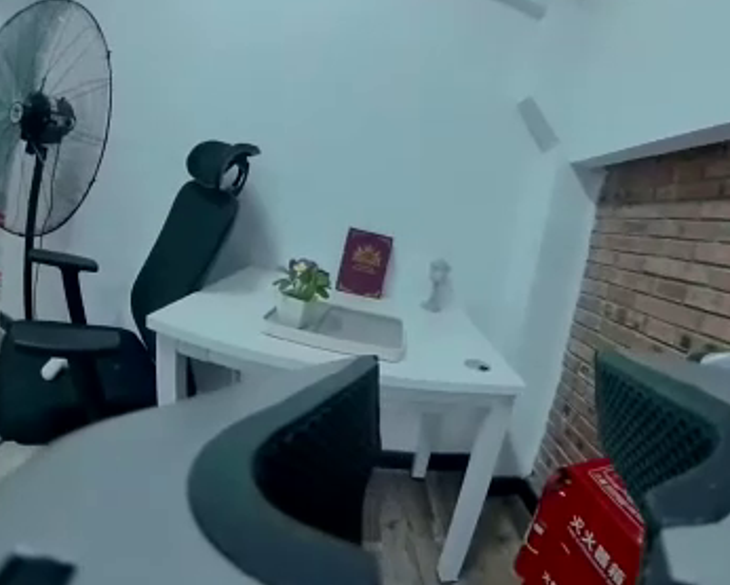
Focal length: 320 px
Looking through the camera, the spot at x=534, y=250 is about 40.4 in away.
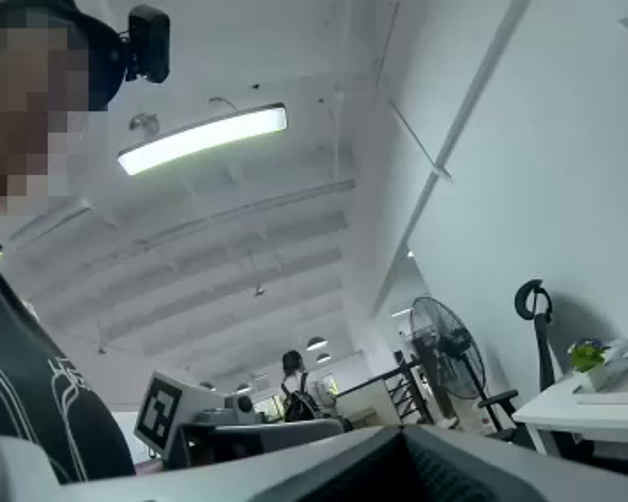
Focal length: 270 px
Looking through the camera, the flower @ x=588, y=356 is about 15.0 in away.
